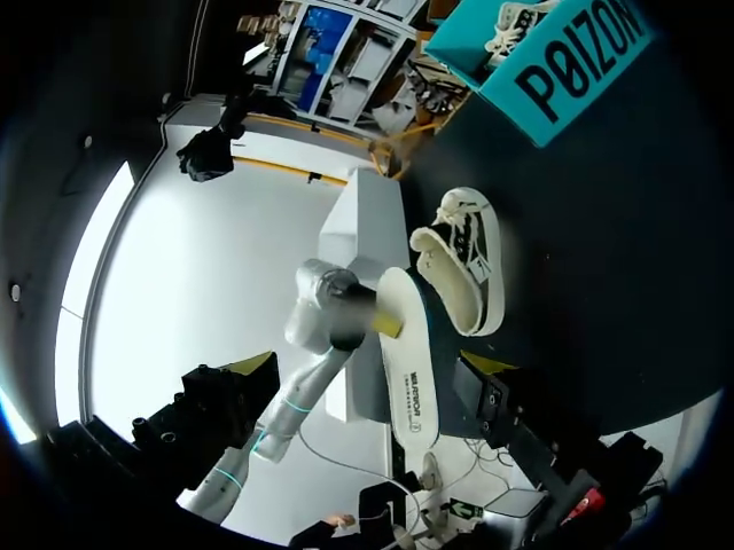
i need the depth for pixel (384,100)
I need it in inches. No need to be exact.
79 in.
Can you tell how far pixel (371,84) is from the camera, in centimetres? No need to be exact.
170 cm.
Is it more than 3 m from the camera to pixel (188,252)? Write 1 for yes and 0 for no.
0
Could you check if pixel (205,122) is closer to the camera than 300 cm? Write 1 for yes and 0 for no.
1
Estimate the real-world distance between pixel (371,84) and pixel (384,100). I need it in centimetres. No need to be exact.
34 cm.
